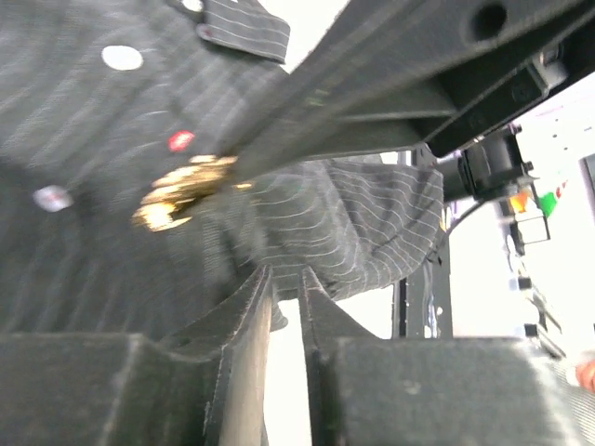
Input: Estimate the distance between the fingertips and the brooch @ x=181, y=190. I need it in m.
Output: 0.054 m
